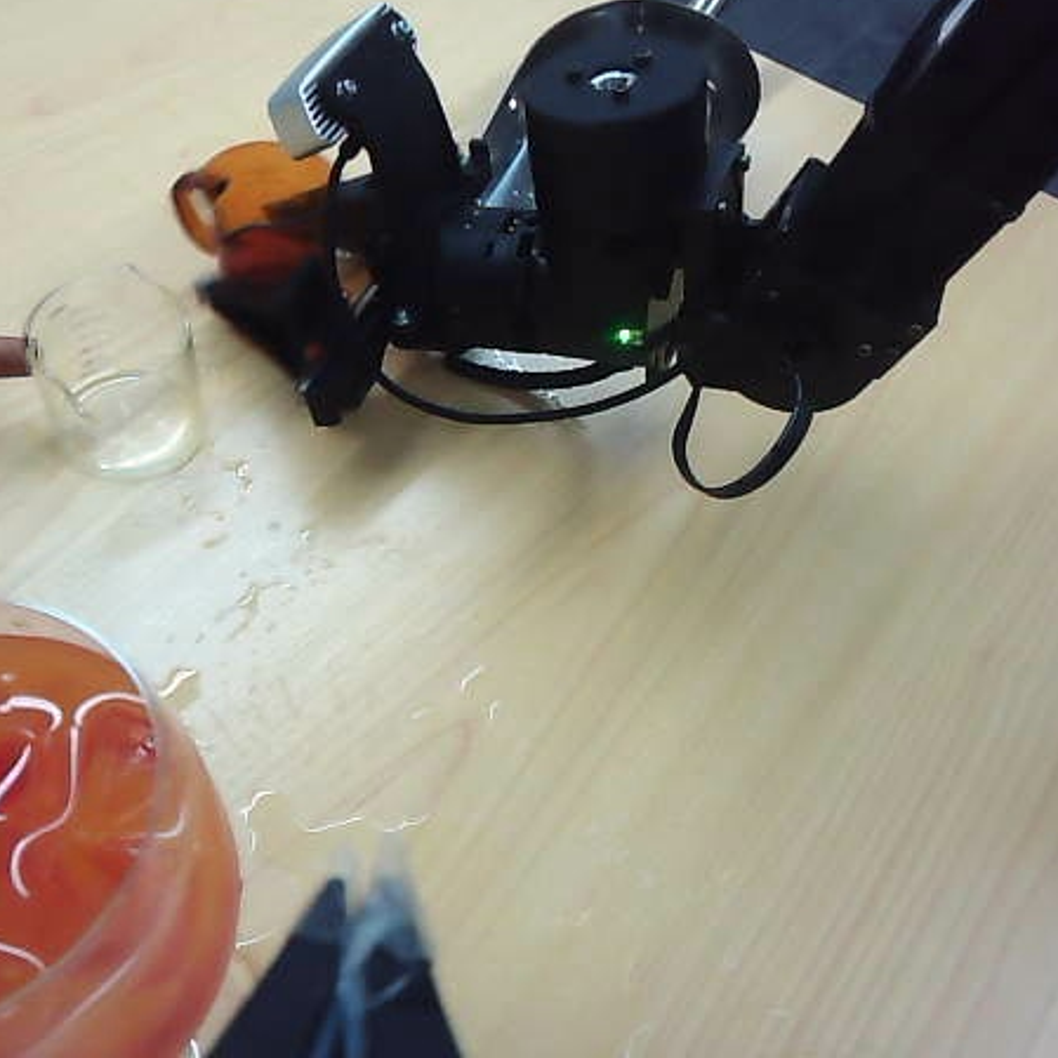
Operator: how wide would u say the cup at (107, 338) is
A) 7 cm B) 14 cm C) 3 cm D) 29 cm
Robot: A
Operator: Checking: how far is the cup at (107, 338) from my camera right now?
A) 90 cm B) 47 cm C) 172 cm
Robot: B
